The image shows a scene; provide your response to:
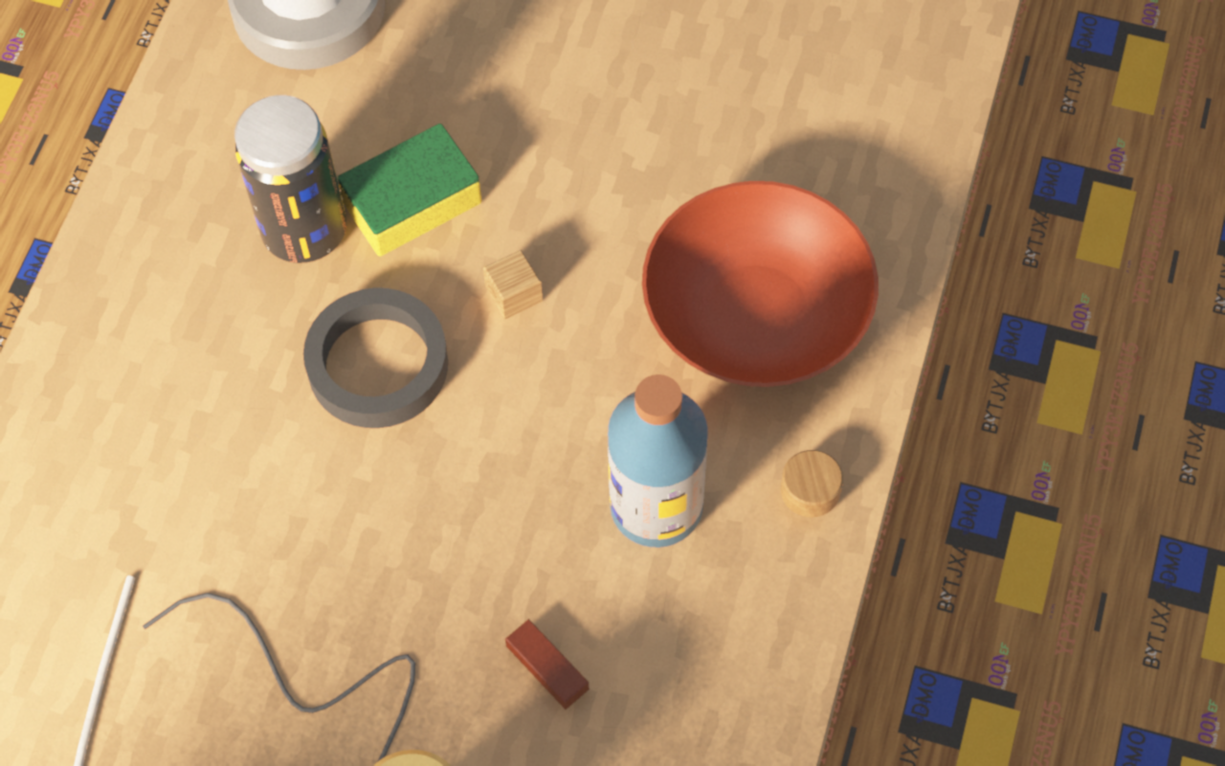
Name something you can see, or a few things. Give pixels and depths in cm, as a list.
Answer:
- block (546, 664): 145.5 cm
- cylinder (812, 484): 150.6 cm

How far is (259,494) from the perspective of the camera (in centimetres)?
153.4

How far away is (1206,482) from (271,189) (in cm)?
110.8

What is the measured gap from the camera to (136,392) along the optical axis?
1.572 m

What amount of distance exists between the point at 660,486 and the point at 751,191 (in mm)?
285

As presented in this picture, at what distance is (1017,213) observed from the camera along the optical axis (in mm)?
2342

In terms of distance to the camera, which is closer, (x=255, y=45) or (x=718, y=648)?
(x=718, y=648)

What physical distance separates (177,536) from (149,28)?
110.2 centimetres

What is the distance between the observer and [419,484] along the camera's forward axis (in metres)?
1.536

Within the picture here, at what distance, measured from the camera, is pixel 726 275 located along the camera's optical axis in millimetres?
1606

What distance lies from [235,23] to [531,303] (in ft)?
1.112

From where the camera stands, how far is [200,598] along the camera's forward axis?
1.496 metres

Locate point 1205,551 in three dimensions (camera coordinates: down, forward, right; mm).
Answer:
(169, 2160, 595)

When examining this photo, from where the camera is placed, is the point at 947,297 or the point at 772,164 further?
the point at 947,297

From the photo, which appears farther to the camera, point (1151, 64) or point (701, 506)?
point (1151, 64)

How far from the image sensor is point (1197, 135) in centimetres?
238.5

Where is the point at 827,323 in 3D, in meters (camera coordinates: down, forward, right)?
(-0.044, 1.581, 0.158)

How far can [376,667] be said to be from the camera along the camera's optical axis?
147.0cm
